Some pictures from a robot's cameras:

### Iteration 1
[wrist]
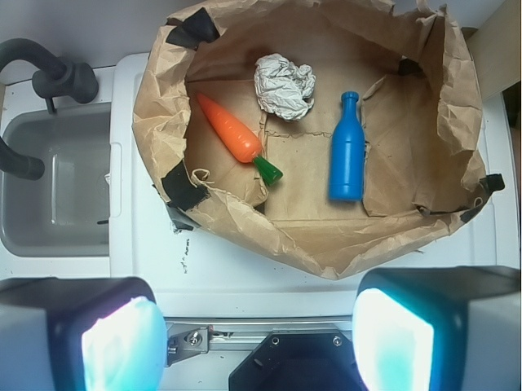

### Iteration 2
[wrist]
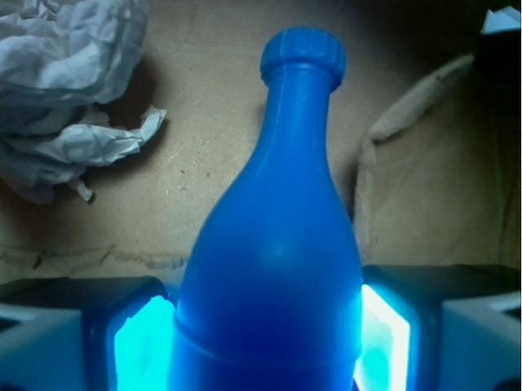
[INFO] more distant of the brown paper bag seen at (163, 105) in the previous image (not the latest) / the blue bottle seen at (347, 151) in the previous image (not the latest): the blue bottle
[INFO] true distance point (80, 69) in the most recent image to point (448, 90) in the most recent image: 9cm
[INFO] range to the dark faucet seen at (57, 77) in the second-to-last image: 28cm
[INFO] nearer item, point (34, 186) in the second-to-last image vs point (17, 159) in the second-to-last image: point (17, 159) in the second-to-last image
